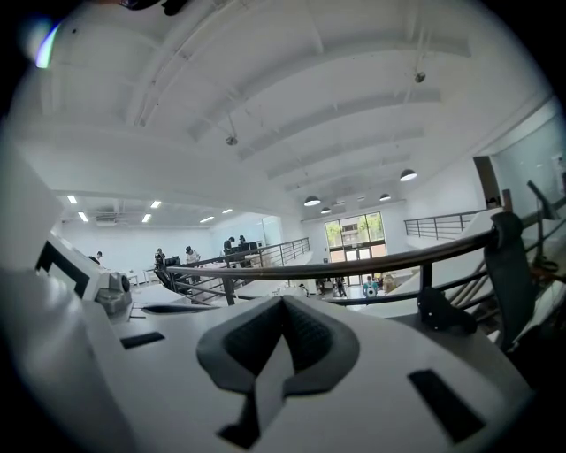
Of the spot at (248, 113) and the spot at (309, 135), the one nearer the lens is the spot at (248, 113).
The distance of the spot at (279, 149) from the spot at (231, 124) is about 1.7 metres.
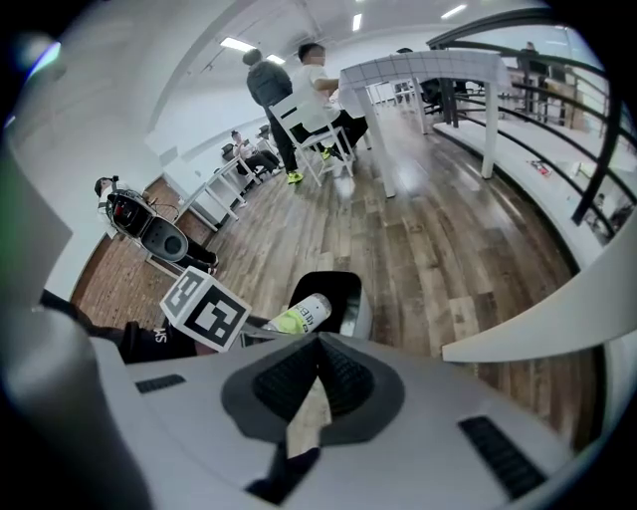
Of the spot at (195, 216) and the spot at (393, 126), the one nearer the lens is the spot at (393, 126).
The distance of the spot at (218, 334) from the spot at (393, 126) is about 2.9 metres.
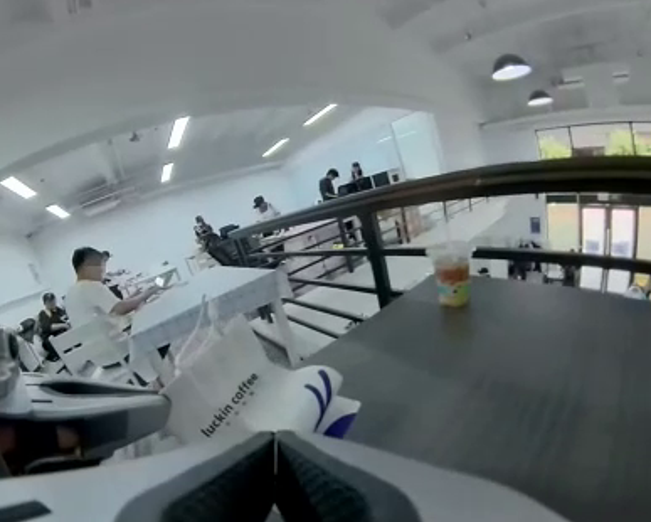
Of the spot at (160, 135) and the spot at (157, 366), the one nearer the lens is the spot at (157, 366).
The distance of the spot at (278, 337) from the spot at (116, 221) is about 5.3 metres.
